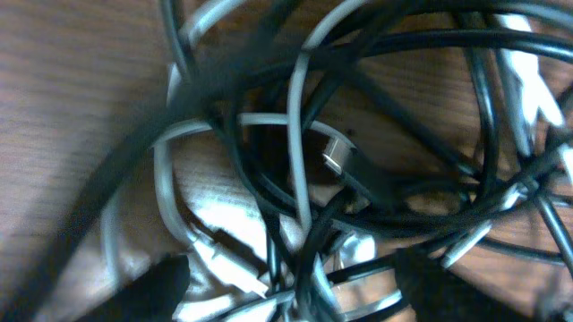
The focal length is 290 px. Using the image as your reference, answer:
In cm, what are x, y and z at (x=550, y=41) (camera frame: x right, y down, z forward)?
(8.5, -3.9, 9.3)

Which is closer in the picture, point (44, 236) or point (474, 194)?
point (44, 236)

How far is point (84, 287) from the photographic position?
0.316ft

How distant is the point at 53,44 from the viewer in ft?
0.24

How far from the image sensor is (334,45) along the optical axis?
86 millimetres

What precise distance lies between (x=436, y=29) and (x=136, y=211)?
0.11m

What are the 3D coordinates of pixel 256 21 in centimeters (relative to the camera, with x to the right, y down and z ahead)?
(-0.9, -3.9, 8.1)

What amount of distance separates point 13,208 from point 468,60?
148 mm

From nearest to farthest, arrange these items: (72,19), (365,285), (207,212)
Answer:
(72,19), (207,212), (365,285)

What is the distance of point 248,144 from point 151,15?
0.04 m

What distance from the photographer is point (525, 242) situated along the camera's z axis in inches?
5.07

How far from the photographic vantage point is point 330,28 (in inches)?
3.26

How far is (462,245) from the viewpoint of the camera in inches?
4.60

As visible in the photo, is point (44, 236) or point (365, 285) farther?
point (365, 285)

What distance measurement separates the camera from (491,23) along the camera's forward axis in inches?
3.59

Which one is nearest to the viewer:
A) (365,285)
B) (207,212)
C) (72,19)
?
(72,19)

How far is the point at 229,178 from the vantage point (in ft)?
0.31

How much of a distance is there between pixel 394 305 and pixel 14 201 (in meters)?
0.14

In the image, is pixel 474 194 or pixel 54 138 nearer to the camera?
pixel 54 138

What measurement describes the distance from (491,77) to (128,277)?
0.462 ft

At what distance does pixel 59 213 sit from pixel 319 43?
3.65 inches

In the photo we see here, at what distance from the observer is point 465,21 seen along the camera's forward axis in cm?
9.0

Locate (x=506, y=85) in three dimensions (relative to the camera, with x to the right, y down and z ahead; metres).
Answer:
(0.075, -0.026, 0.099)
